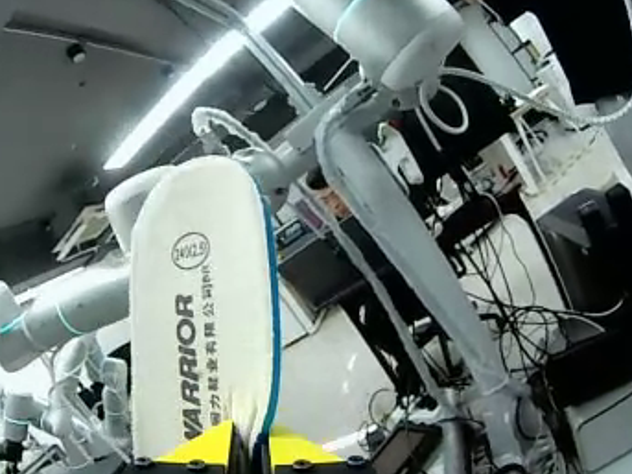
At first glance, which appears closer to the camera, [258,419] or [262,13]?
[258,419]

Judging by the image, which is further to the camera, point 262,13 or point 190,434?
point 262,13

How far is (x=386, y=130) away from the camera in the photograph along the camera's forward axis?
89.5 cm

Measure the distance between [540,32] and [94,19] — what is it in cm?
507.7

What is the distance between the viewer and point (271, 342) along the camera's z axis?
0.377 ft

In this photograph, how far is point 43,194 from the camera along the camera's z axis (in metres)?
3.985

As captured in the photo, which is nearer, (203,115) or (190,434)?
(190,434)

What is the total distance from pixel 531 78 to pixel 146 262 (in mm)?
6405

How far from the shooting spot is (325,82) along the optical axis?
17.159 ft

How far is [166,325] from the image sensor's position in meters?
0.129

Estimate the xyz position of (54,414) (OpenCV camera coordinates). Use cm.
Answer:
(-88.2, 59.5, 100.9)

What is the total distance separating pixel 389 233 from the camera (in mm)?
829

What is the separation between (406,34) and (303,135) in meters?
0.527

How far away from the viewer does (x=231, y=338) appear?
0.119m

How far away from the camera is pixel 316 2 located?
1.189 feet

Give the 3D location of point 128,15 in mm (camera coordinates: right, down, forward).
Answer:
(-1525, -2011, 2735)

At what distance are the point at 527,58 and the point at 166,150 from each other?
5504mm

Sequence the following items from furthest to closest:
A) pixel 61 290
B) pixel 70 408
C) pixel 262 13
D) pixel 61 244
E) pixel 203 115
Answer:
pixel 61 244 → pixel 262 13 → pixel 70 408 → pixel 203 115 → pixel 61 290

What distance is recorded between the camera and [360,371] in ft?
8.245

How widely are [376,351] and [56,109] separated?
3597 mm

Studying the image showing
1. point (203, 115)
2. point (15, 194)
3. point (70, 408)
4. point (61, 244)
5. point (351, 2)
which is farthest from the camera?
point (61, 244)

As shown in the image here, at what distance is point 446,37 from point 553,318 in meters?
1.050

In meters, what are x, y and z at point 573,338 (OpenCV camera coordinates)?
(0.756, 0.255, 0.915)
